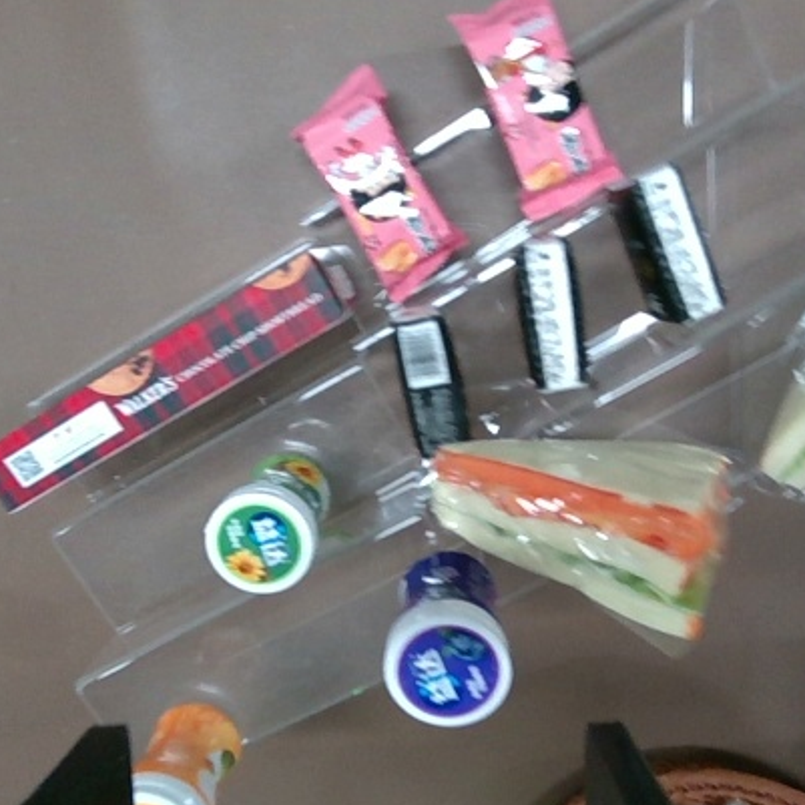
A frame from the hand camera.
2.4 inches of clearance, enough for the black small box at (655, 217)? yes
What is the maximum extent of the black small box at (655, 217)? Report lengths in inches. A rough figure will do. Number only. 3
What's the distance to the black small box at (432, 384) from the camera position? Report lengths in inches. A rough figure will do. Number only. 15
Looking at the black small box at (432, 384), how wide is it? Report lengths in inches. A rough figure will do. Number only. 1
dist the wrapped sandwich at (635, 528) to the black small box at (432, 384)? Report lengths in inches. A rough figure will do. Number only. 5
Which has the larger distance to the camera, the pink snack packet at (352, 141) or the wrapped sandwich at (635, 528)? pink snack packet
